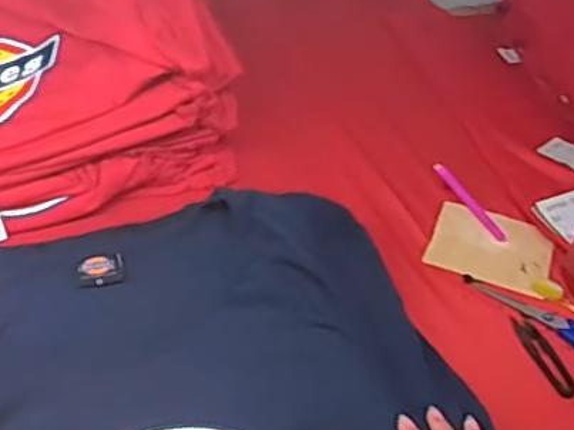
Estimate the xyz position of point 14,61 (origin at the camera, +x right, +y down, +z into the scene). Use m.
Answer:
(-0.305, -0.172, 0.871)

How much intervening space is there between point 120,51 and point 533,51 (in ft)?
1.97

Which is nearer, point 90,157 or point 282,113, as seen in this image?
point 90,157

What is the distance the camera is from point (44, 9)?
0.88 m

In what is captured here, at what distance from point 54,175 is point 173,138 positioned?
0.435ft

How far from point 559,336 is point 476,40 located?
52.7 centimetres

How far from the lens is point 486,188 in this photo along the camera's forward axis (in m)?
0.92

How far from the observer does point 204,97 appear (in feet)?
2.80

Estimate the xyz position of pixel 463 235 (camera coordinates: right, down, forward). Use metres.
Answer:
(0.192, 0.023, 0.882)

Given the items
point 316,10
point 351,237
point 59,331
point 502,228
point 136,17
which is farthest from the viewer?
point 316,10

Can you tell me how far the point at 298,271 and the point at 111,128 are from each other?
282 millimetres

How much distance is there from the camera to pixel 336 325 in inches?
25.81

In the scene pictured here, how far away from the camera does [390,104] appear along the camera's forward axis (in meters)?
1.04

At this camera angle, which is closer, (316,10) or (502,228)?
(502,228)

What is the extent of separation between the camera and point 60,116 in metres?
0.81

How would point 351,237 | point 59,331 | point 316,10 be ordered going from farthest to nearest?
point 316,10
point 351,237
point 59,331

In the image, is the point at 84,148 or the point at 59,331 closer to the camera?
the point at 59,331

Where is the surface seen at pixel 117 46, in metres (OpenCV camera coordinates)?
(-0.174, -0.173, 0.804)

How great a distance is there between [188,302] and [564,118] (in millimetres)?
589

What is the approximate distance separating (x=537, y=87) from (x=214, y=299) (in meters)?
0.64

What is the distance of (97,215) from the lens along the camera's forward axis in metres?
0.88

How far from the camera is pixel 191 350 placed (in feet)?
2.10

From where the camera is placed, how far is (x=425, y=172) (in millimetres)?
953
